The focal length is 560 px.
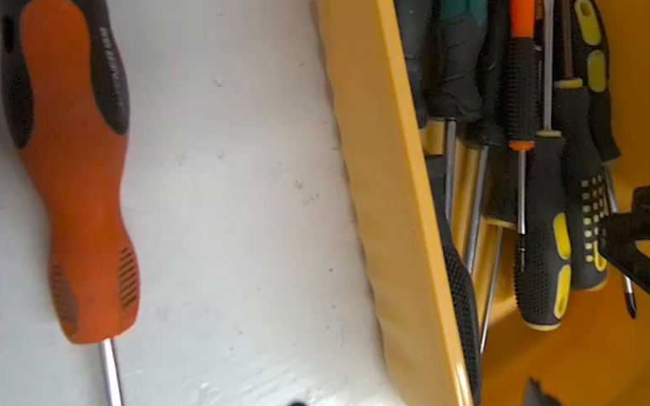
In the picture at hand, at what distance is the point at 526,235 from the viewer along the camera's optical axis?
244 millimetres

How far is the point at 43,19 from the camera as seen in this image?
15.7 centimetres

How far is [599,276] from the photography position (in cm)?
25.7

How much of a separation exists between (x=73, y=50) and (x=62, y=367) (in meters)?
0.09

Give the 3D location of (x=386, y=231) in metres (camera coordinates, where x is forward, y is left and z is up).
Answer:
(0.202, -0.023, -0.009)

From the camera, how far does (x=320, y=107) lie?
227 millimetres

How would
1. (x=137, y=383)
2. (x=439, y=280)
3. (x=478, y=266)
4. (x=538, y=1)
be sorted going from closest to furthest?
(x=439, y=280), (x=137, y=383), (x=538, y=1), (x=478, y=266)

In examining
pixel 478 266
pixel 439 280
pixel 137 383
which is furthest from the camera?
pixel 478 266

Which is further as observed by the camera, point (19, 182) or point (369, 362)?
point (369, 362)

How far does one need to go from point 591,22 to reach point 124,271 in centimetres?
21.7

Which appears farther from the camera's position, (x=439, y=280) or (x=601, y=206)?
(x=601, y=206)

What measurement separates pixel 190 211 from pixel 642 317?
0.695 feet

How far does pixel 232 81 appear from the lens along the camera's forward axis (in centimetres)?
21.0

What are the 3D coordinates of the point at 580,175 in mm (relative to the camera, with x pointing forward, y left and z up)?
(244, -117, 11)

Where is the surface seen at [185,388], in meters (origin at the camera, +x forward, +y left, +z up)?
(0.209, 0.044, -0.055)

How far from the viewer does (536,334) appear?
272mm

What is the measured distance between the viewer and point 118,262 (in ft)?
0.58

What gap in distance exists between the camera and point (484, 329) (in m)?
0.26

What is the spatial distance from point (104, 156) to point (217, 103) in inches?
1.97

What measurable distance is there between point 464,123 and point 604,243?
76mm

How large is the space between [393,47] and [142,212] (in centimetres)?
9.7

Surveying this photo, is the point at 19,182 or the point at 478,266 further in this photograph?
the point at 478,266

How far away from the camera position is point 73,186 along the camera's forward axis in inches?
6.62
